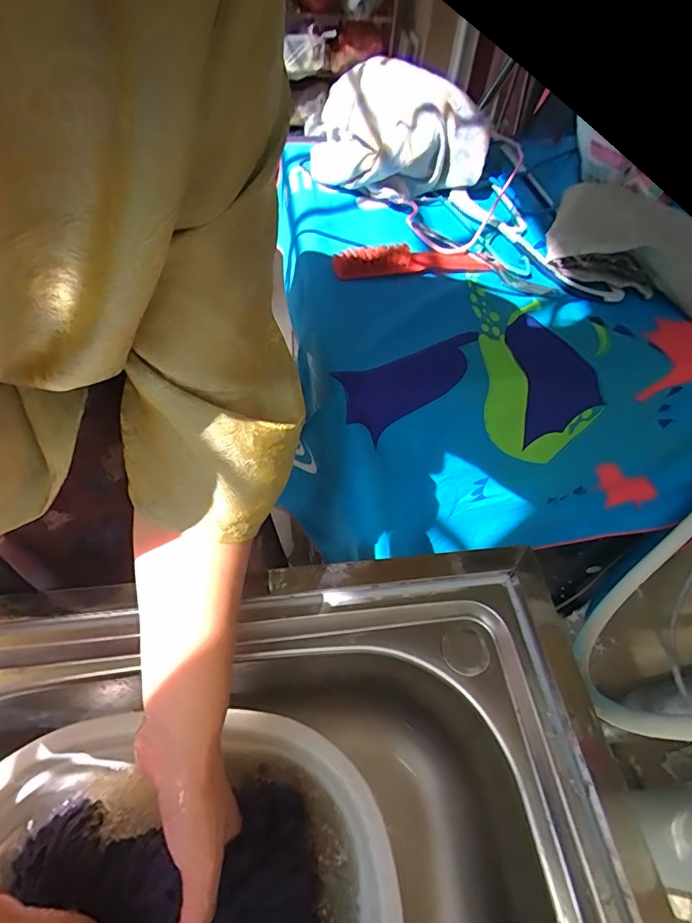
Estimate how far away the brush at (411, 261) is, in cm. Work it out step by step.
Opposite edges: (332, 267), (481, 257)
Physical span across the line of sight: about 15.6 cm
Span in the image = sqrt((481 - 332)^2 + (267 - 257)^2) = 149 px
Focal length: about 480 px
Depth = focal length * physical span / span in the image = 480 * 15.6 / 149 = 50.3 cm
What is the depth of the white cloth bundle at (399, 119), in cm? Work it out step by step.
Opposite edges: (314, 131), (490, 131)
Physical span across the line of sight: about 21.5 cm
Span in the image = 490 - 314 = 176 px
Depth = focal length * physical span / span in the image = 480 * 21.5 / 176 = 58.6 cm
